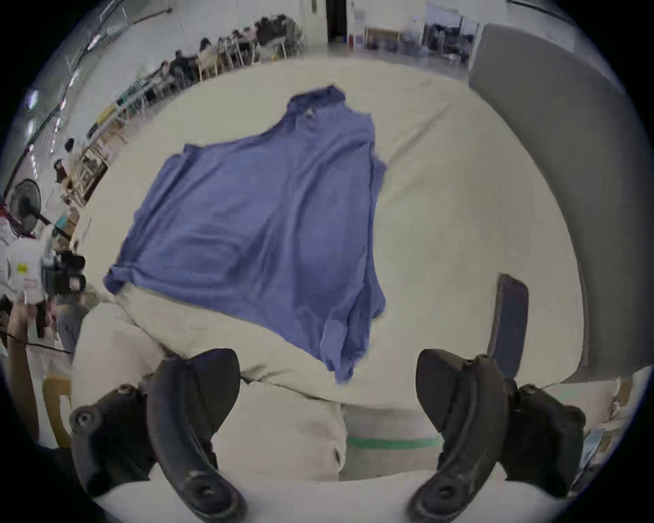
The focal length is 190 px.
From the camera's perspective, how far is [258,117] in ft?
1.375

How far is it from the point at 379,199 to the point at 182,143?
61.7cm

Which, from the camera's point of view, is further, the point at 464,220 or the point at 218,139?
the point at 218,139

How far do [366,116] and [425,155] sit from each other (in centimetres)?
18.8

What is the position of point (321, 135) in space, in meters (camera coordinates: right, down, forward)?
(-0.012, -0.267, 0.354)

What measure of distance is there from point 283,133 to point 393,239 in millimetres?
339

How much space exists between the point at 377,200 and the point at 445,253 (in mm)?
133

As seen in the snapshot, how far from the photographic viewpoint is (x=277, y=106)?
1.458 ft

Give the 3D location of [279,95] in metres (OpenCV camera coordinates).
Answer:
(-0.162, -0.564, 0.485)

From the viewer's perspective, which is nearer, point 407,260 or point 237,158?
point 407,260

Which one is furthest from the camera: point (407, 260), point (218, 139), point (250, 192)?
point (218, 139)

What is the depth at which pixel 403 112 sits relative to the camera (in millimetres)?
406

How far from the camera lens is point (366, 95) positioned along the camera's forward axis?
1.495 feet

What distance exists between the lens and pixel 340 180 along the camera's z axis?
11.99 inches

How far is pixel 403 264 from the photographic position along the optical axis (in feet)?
0.861

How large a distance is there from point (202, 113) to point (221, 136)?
34.9 centimetres

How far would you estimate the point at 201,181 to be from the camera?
12.93 inches

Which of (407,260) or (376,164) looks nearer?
(407,260)

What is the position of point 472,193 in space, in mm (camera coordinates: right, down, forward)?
(277, -130, 285)

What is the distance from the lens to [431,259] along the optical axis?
10.13 inches

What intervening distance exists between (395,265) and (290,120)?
41.0 centimetres

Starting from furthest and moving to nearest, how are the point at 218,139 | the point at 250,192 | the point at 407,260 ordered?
the point at 218,139, the point at 250,192, the point at 407,260

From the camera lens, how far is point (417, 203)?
10.95 inches
